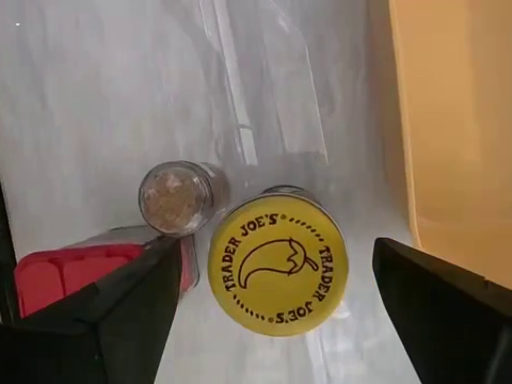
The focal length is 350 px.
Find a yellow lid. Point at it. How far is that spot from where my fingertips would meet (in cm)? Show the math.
Where the fingertips would meet: pixel (282, 251), depth ≈ 10.9 cm
Yellow lid: pixel (278, 261), depth ≈ 11.6 cm
Forward = object depth - fingertip depth = 11.6 - 10.9 = 0.7 cm
Right of the fingertips ≈ 0.0 cm
Down from the fingertips ≈ 0.5 cm
Distance = √(forward² + right² + down²) = √(0.7² + 0.0² + 0.5²) = 0.9 cm
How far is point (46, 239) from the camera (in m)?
0.251
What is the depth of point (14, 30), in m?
0.246
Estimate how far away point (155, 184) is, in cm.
17.4
